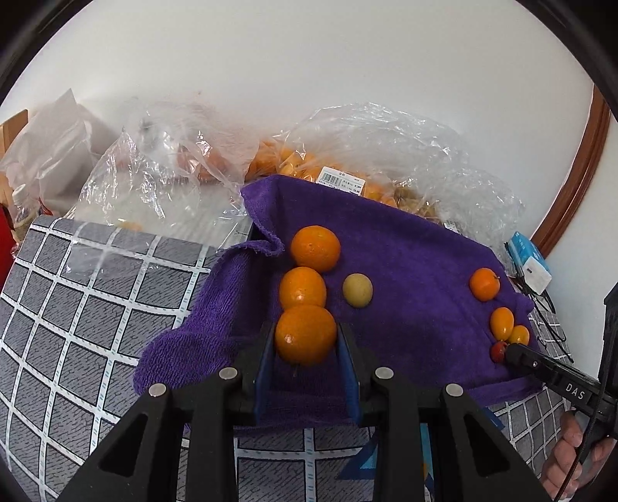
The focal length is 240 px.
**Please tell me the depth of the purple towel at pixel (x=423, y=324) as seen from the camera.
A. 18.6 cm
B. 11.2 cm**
A.

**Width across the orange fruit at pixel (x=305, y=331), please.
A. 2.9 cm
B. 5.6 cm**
A.

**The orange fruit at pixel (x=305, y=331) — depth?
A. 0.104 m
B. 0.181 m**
A.

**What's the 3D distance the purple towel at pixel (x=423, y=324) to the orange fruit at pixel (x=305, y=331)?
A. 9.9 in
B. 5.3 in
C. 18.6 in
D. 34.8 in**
B.

